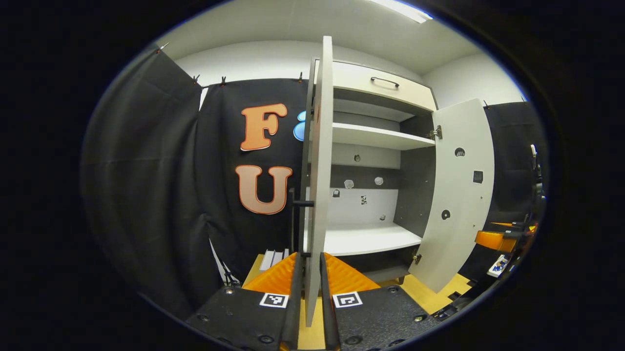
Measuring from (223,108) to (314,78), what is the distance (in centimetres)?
32.9

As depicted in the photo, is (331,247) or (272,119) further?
(272,119)

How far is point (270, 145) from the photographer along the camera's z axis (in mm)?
405

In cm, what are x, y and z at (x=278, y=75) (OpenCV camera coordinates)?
(-11.3, -39.5, 41.3)

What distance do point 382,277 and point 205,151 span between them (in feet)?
1.934

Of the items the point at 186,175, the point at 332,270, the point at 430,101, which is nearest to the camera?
the point at 332,270

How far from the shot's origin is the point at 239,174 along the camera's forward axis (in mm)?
397

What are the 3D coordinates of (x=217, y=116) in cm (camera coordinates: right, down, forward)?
(-28.7, -21.2, 37.8)

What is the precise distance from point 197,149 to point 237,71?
0.358 metres

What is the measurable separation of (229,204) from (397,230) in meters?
0.460

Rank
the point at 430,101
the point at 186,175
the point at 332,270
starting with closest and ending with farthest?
the point at 332,270 → the point at 430,101 → the point at 186,175

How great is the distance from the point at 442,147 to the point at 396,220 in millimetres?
250

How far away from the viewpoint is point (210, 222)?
38.3 cm

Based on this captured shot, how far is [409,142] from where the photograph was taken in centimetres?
25.1

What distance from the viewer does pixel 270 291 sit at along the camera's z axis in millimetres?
69

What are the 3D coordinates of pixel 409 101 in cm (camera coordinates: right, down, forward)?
(18.5, -16.5, 21.7)

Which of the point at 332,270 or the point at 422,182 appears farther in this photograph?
the point at 422,182

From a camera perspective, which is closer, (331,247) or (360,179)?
(331,247)

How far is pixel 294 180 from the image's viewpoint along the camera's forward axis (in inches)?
16.47

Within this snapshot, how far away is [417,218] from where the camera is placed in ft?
0.921

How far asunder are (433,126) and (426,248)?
284 millimetres

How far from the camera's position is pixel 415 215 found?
29.2 cm

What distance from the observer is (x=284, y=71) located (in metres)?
0.416
